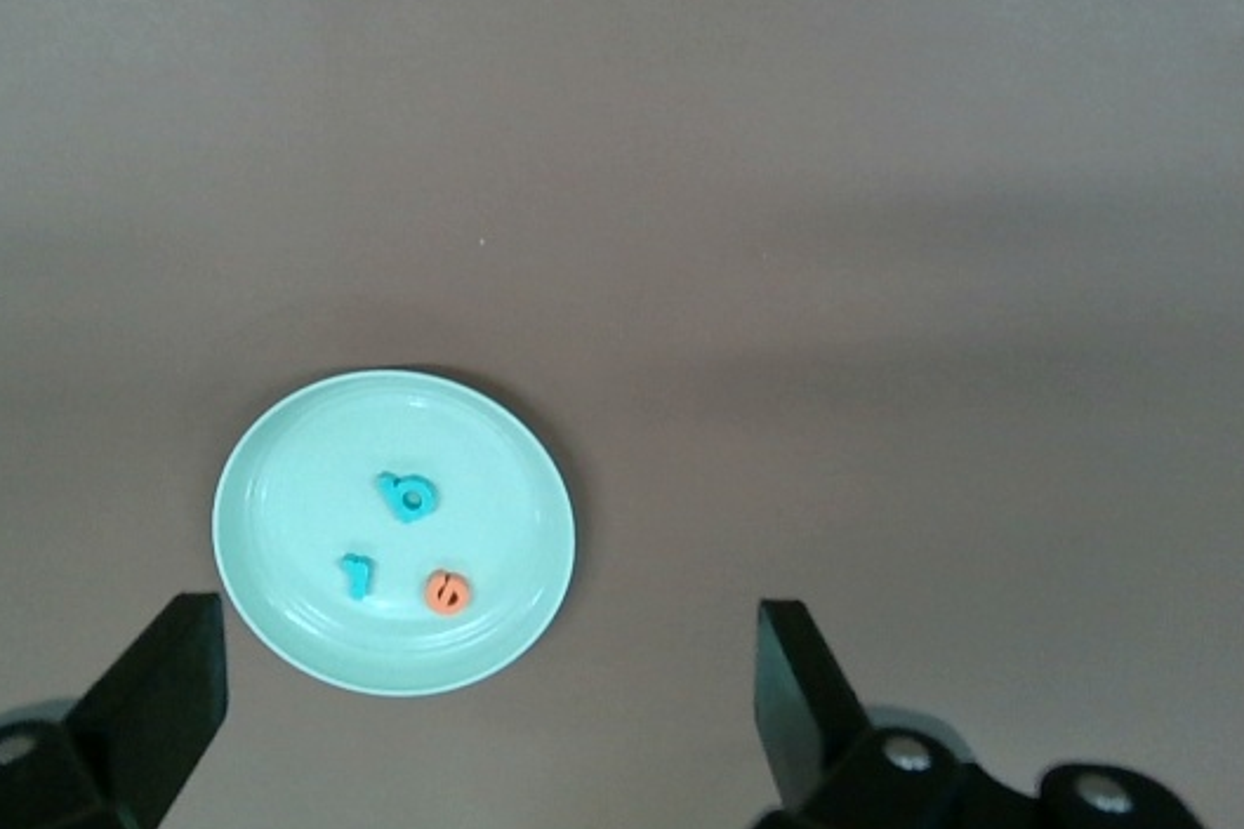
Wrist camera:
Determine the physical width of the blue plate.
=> Something like 19.6 cm.
